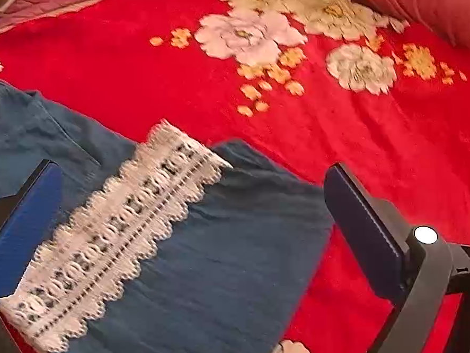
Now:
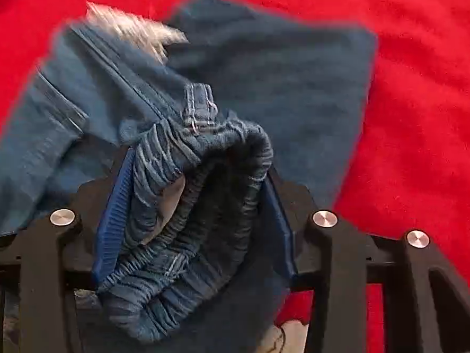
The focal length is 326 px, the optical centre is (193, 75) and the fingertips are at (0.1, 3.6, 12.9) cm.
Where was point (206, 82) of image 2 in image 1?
[241, 202]
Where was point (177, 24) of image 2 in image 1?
[222, 155]
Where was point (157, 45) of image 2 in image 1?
[216, 167]
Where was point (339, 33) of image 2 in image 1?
[322, 189]
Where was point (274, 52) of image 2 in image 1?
[282, 192]
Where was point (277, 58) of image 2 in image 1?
[285, 197]
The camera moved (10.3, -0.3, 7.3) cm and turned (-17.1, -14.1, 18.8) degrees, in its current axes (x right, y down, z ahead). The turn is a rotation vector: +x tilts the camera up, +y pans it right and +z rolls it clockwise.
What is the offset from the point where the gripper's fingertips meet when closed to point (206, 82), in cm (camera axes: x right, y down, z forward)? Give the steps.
Match in image 1: (241, 202)
Lens distortion: small
With the camera's turn undone = (241, 202) rotated by (17.1, 14.1, -18.8) degrees = (346, 70)
Shift in x = 346 - 206 = 140 px
Pixels from centre = 346 - 193 = 153 px
Depth = (focal length * move right - pixels from centre * move ahead) / shift = (326 * 10.3 - 153 * 7.3) / 140 = (3357.8 - 1116.9) / 140 = 2240.9 / 140 = 16.0 cm
Right of the camera = (x - centre x) * depth / focal length = (206 - 193) * 16.0 / 326 = 0.6 cm
Down from the camera = (y - centre y) * depth / focal length = (82 - 75) * 16.0 / 326 = 0.3 cm
Offset = (right, down, depth) - fingertips = (0.6, 0.3, 16.0) - (0.1, 3.6, 12.9) = (0.5, -3.3, 3.1) cm
Between the fingers? no
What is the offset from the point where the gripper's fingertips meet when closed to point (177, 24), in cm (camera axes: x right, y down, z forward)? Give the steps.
Match in image 1: (222, 155)
Lens distortion: small
With the camera's turn undone = (222, 155) rotated by (17.1, 14.1, -18.8) degrees = (313, 32)
Shift in x = 313 - 177 = 136 px
Pixels from centre = 313 - 193 = 120 px
Depth = (focal length * move right - pixels from centre * move ahead) / shift = (326 * 10.3 - 120 * 7.3) / 136 = (3357.8 - 876) / 136 = 2481.8 / 136 = 18.2 cm
Right of the camera = (x - centre x) * depth / focal length = (177 - 193) * 18.2 / 326 = -0.9 cm
Down from the camera = (y - centre y) * depth / focal length = (24 - 75) * 18.2 / 326 = -2.8 cm
Offset = (right, down, depth) - fingertips = (-0.9, -2.8, 18.2) - (0.1, 3.6, 12.9) = (-1.0, -6.4, 5.3) cm
Between the fingers? no
